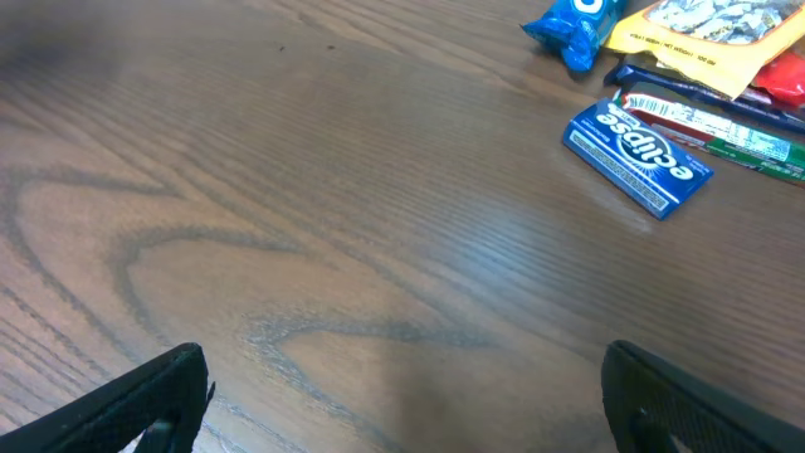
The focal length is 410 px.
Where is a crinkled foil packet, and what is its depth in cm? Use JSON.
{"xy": [713, 38], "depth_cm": 26.9}
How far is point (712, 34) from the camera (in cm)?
27.0
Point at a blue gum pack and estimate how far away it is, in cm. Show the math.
Location: (655, 171)
Edge pixels: (581, 112), (688, 197)
Size in pixels = sqrt((688 - 581)^2 + (197 - 112)^2) = 137 px
True size ≈ 7.6 cm
Distance from the camera = focal length * true size / size in pixels = 410 * 7.6 / 137 = 22.7 cm
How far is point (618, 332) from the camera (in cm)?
19.8
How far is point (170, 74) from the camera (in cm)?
29.5
